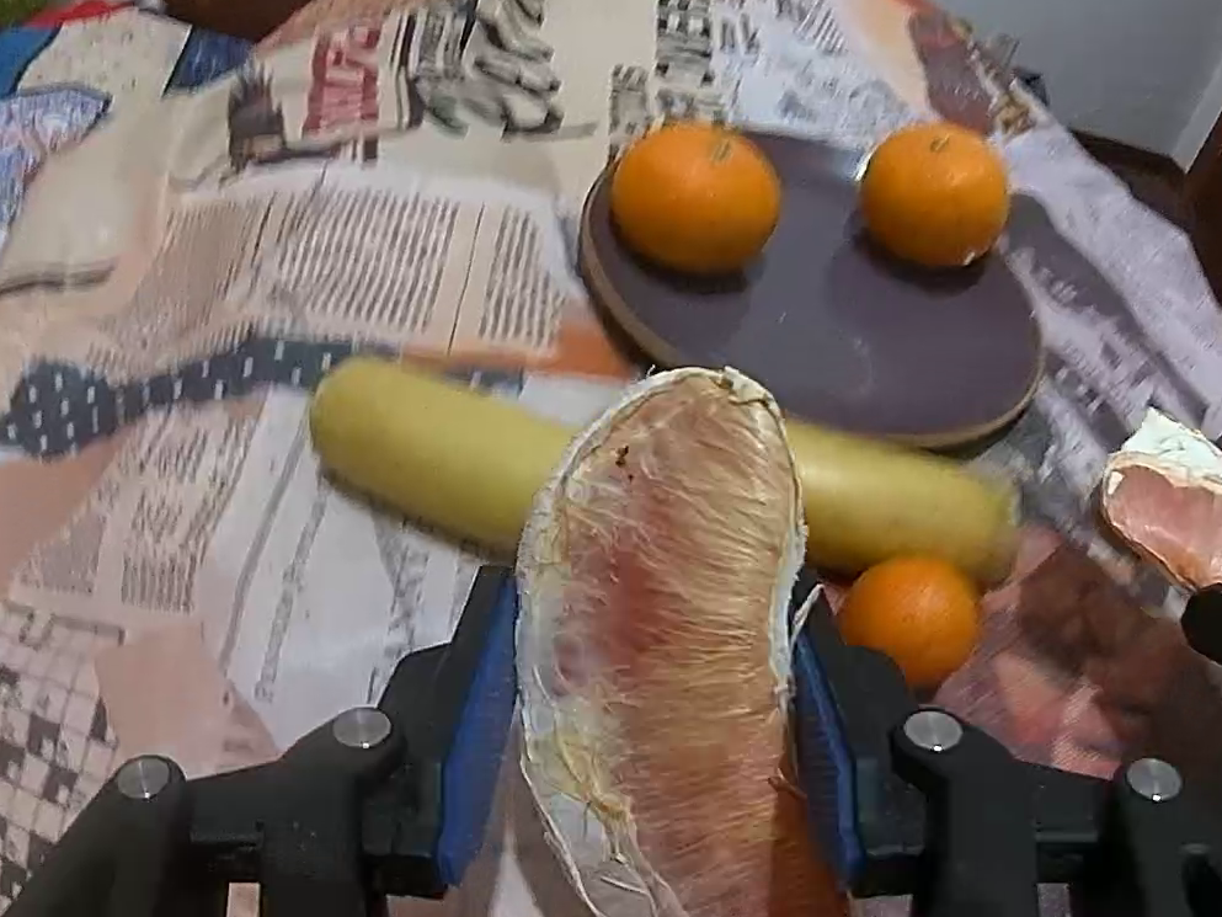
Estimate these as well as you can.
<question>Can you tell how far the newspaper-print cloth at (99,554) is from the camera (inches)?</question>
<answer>6.7in or so.</answer>
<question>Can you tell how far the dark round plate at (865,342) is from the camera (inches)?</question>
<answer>11.2in or so.</answer>
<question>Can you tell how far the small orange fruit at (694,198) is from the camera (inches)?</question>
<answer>10.4in or so.</answer>
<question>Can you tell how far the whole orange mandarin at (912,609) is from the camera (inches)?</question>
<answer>6.8in or so.</answer>
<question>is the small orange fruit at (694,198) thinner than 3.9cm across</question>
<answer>no</answer>
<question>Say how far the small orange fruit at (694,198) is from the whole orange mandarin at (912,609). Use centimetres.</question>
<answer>approx 16.0cm</answer>
